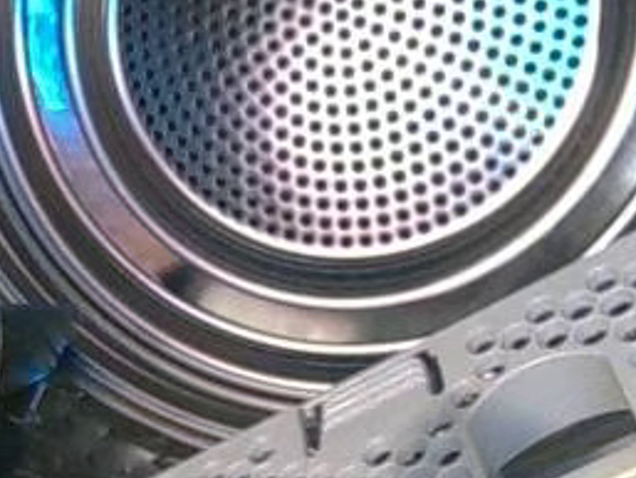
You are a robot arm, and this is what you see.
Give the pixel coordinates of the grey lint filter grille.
[478, 454]
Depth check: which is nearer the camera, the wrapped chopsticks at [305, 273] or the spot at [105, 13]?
Not found
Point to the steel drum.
[355, 6]
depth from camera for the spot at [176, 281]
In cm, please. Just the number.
70.5
